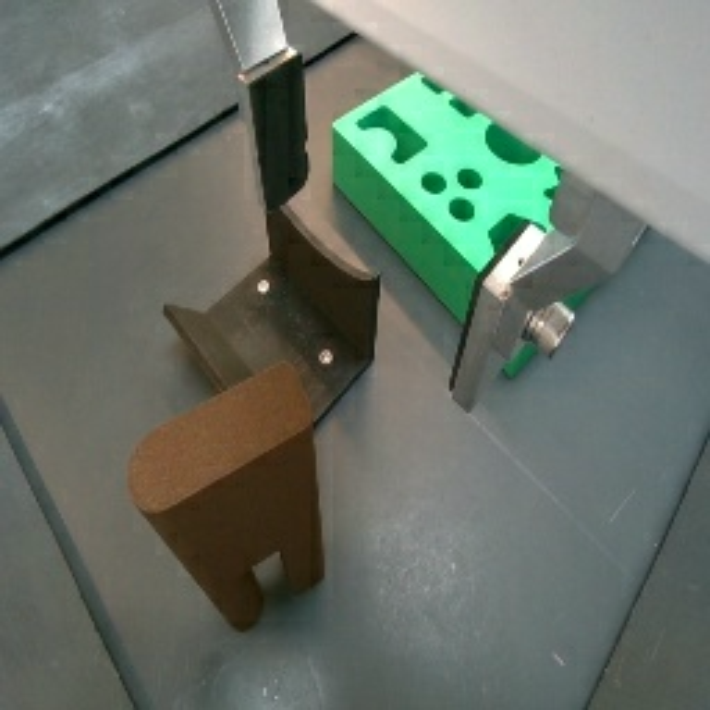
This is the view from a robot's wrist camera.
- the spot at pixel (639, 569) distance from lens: 278 mm
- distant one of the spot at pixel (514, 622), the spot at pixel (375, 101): the spot at pixel (375, 101)
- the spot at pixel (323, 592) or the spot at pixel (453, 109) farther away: the spot at pixel (453, 109)
